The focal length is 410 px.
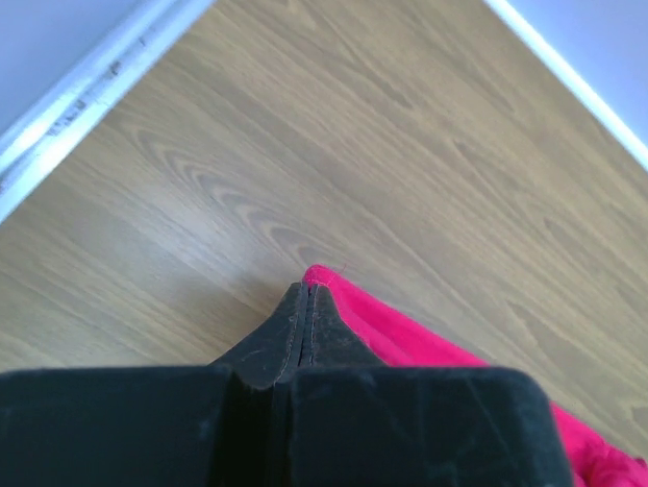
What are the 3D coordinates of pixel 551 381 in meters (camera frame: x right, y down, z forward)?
(0.217, 0.131, 0.382)

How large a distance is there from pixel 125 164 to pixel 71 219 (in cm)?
5.2

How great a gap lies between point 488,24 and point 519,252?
226 millimetres

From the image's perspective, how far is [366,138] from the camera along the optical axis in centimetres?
34.6

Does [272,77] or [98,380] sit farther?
[272,77]

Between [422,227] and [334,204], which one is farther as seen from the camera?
[422,227]

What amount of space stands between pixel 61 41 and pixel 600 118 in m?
0.506

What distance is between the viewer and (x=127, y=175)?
0.939ft

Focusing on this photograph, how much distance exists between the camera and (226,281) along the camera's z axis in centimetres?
30.0

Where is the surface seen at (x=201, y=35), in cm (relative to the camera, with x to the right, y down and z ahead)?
(-9.4, -15.8, 31.1)

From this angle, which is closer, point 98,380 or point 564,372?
point 98,380

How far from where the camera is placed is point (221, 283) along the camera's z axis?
0.980ft

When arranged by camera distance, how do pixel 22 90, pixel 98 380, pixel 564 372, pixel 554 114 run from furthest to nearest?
pixel 554 114 → pixel 564 372 → pixel 22 90 → pixel 98 380

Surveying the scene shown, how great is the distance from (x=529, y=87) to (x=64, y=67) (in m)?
0.413

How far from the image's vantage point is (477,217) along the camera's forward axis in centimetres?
37.3

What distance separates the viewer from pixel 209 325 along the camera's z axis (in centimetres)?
29.3

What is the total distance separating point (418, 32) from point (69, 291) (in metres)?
0.356

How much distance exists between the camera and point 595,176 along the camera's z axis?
0.424 m

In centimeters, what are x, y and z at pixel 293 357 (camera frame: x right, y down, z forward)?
(-0.6, 2.3, 8.2)

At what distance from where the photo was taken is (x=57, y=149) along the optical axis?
0.278m

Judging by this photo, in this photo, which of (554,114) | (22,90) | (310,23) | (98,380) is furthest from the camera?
(554,114)

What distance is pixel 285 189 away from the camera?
32.0 cm

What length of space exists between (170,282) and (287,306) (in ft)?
0.644
